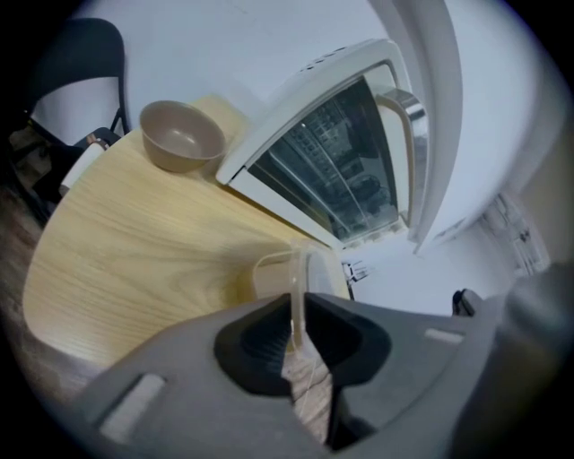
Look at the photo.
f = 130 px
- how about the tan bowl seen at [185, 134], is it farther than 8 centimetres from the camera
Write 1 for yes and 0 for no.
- 1
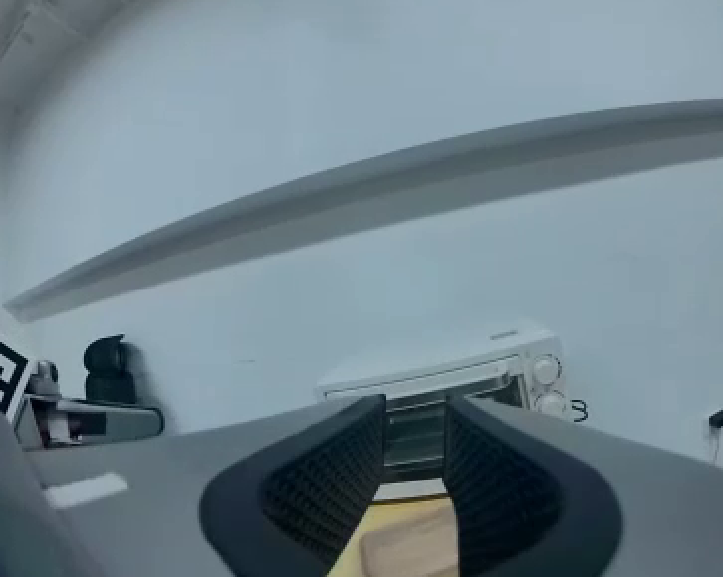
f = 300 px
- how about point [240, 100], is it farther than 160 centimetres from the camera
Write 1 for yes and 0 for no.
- 0
